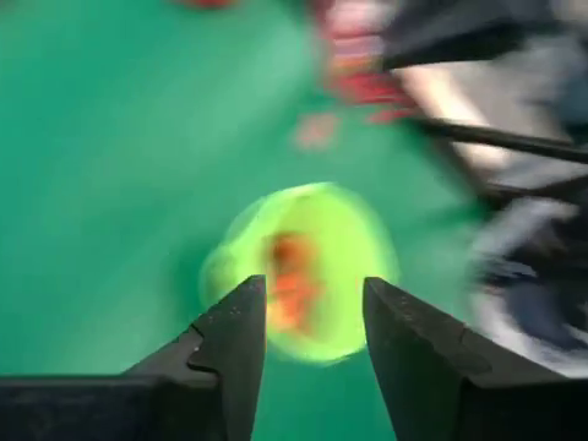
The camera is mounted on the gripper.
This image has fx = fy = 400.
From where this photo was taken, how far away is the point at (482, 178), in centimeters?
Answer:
The point at (482, 178) sits about 74.4 cm away.
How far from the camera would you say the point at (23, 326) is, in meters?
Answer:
Depth: 0.295 m.
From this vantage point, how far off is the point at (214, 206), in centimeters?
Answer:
41.7 cm from the camera.
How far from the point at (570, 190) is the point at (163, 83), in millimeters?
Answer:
approx 650 mm
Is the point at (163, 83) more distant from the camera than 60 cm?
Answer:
No.
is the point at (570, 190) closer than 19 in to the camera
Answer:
No.
